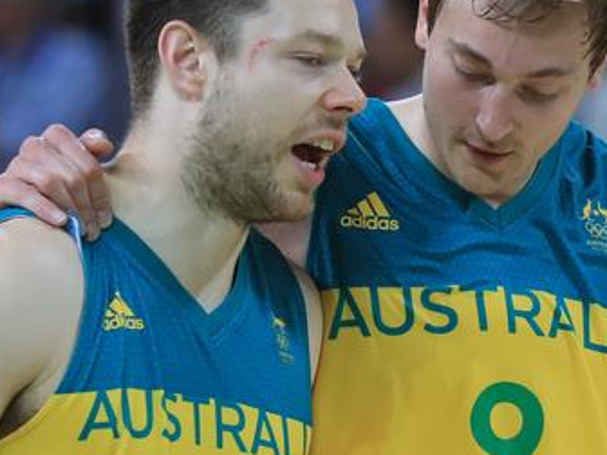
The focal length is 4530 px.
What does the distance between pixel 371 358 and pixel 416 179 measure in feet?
1.38

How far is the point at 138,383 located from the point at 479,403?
0.86 meters

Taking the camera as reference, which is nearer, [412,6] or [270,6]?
[270,6]

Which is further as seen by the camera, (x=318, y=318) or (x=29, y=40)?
(x=29, y=40)

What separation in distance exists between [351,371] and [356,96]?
2.21ft

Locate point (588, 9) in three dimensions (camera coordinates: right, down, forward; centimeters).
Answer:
(56, -43, 896)

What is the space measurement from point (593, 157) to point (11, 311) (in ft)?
6.74

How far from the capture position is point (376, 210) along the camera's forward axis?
9.34 m

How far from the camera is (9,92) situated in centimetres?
2099

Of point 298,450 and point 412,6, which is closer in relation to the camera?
point 298,450

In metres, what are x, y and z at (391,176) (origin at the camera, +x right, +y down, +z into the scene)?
(0.18, -0.11, 9.40)

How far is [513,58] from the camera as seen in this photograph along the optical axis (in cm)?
883

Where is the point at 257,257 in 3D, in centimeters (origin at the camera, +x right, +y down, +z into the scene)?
(-9, 6, 931)

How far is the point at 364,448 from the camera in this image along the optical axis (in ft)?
29.9

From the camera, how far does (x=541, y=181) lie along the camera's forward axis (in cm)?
950

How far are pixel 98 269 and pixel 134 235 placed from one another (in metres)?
0.21

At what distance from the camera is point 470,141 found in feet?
29.8

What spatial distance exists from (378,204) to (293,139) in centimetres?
59

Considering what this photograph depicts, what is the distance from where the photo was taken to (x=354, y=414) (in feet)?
30.1

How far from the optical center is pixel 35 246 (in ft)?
27.6

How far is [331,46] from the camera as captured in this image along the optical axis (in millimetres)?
8865
